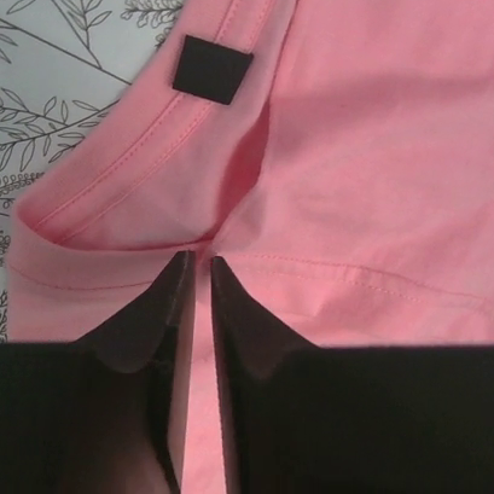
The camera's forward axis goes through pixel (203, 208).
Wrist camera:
<question>Report the 3D vector pointing from the gripper's fingertips to the small black tag. Axes: x right, y down, z forward. Units: cm.</question>
<answer>[0.4, -5.8, -1.1]</answer>
<question>Give me the position of the collar, taking the gripper's closed fingertip point as the reference, in cm along the camera axes (x right, y down, z forward).</question>
<answer>[-2.2, -2.4, 0.0]</answer>
